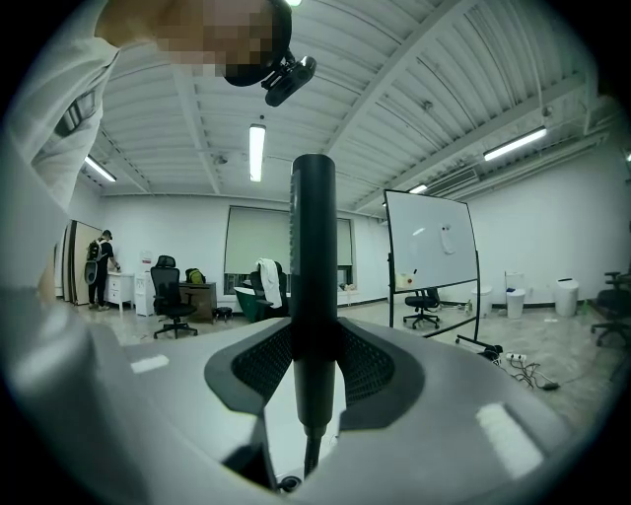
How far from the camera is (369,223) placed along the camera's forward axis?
14.708 ft

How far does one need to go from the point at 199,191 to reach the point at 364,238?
447.3 cm

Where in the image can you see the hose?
(312, 455)

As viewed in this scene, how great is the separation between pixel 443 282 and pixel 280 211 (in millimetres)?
3552

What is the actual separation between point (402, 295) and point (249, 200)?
4512 millimetres

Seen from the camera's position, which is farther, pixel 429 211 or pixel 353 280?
pixel 353 280

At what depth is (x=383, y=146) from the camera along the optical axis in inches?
77.30

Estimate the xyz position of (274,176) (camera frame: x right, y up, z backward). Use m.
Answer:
(-0.837, 1.434, -2.773)

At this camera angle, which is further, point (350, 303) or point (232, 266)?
point (350, 303)

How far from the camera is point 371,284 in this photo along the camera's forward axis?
416.1cm

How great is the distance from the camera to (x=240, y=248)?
10.713 feet

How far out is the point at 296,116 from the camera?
151.0 centimetres

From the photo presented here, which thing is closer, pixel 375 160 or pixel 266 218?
pixel 375 160

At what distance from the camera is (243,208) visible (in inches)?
133.51

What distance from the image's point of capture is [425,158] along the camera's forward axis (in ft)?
6.75

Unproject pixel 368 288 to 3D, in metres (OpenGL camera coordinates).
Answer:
(1.501, -1.186, -4.113)

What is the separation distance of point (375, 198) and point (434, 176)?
4.663 feet

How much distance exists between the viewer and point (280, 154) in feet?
7.16
